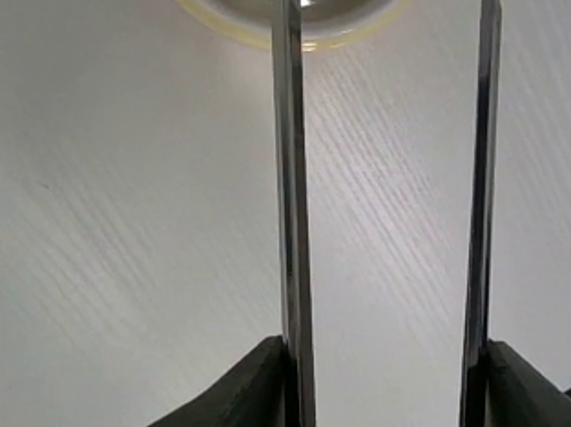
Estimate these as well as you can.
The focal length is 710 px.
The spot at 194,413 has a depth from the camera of 0.10 meters.
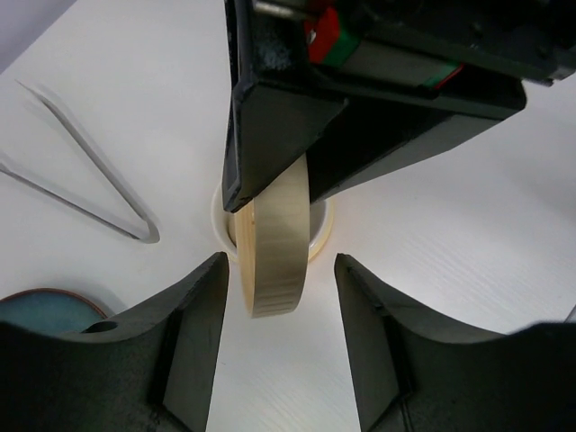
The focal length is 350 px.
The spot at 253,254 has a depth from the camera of 0.13 meters.
